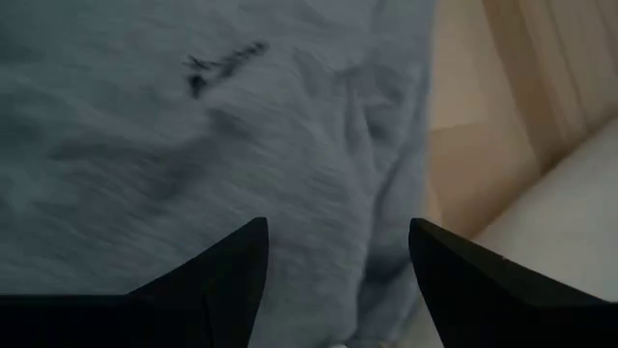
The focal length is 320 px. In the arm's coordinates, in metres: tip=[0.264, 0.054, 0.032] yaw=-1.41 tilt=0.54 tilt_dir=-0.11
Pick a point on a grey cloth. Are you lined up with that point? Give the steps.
Grey cloth: pixel (121, 140)
Spot straight below the gripper: (320, 228)
Gap right in the image ≈ -0.087 m
Gap up in the image ≈ 0.036 m
Image right, in the arm's axes = (cos(yaw), sin(yaw)) = (cos(-1.41), sin(-1.41)) = (0.160, -0.987)
Image up, in the arm's axes = (-sin(yaw), cos(yaw)) = (0.987, 0.160)
Move = gap right · image right + gap up · image up = -0.087 · (0.160, -0.987) + 0.036 · (0.987, 0.160) = (0.022, 0.092) m
Goal = tip + move = (0.264, 0.054) + (0.022, 0.092) = (0.286, 0.146) m
Length of the move = √(0.022² + 0.092²) = 0.095 m
Lined up (within 0.02 m)? 0.095 ≥ 0.02, so no
